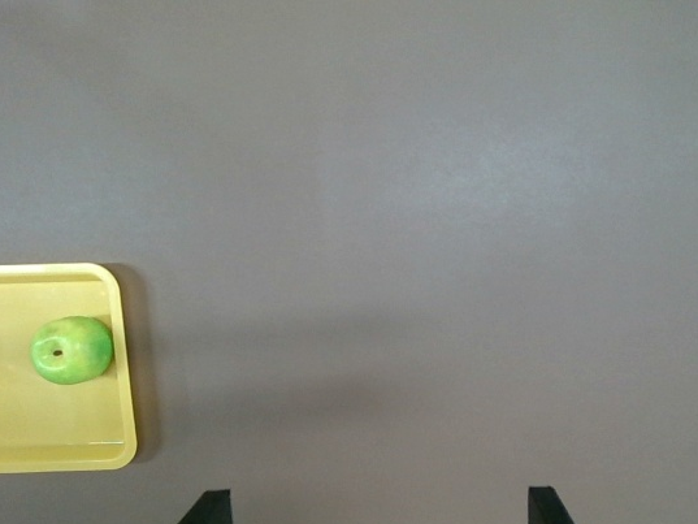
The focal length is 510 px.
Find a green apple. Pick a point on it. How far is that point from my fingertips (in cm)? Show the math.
Where the fingertips would meet: at (380, 497), depth ≈ 16.4 cm
Green apple: at (70, 351), depth ≈ 57.3 cm
Ahead = object depth - fingertip depth = 57.3 - 16.4 = 40.9 cm
Right of the fingertips ≈ -38.4 cm
Down from the fingertips ≈ -1.7 cm
Distance = √(ahead² + right² + down²) = √(40.9² + (-38.4)² + (-1.7)²) = 56.1 cm
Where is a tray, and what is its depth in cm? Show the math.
Pixel: (51, 428)
Edge pixels: (60, 265), (66, 470)
Span in pixels = √((66 - 60)² + (470 - 265)²) = 205 px
Physical span ≈ 26.3 cm
Distance from the camera = focal length · physical span / span in pixels = 510 · 26.3 / 205 = 65.4 cm
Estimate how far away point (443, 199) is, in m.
0.617
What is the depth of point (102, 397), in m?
0.650
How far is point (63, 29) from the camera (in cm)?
58.7
